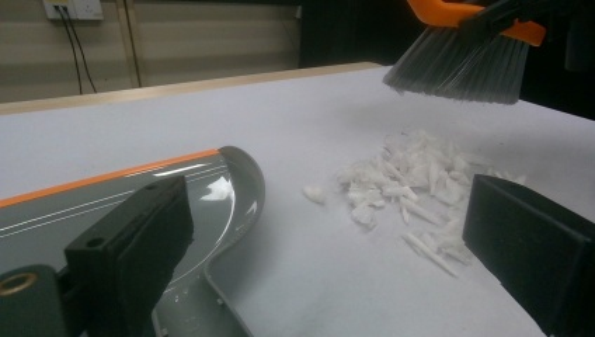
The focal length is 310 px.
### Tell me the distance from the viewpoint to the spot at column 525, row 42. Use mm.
about 265 millimeters

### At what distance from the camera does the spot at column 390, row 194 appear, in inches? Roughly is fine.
about 10 inches

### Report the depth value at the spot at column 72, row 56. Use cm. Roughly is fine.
about 113 centimeters

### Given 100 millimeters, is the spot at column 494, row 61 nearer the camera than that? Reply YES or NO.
NO

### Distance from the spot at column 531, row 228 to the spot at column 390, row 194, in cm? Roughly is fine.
about 20 centimeters

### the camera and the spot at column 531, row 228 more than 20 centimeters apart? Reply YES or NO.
NO

